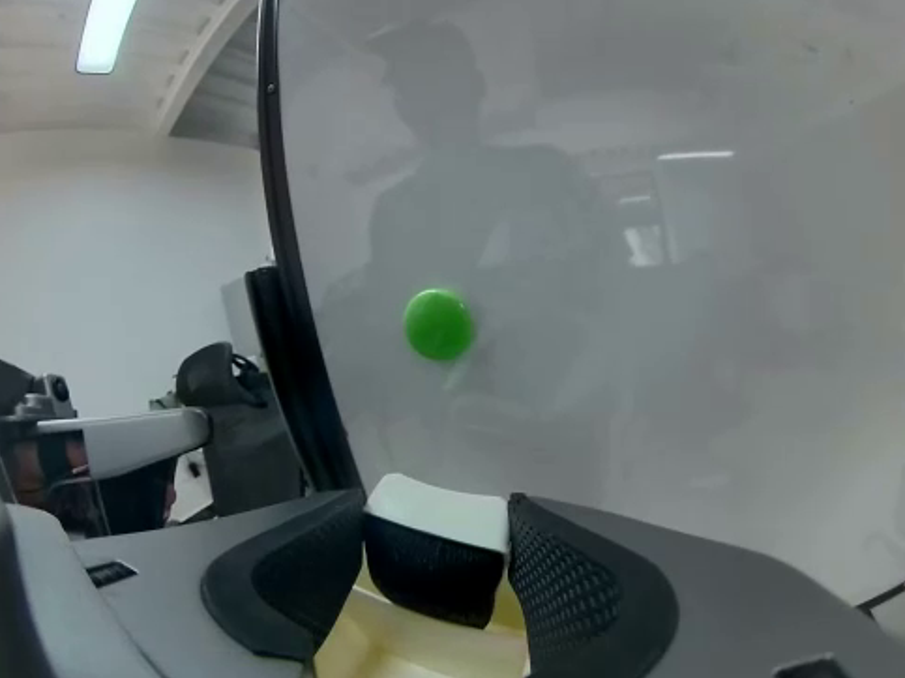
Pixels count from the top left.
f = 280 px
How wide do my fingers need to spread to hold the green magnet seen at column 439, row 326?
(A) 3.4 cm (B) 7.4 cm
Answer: (A)
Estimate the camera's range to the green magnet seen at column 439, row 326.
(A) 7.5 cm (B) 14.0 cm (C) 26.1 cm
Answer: (B)
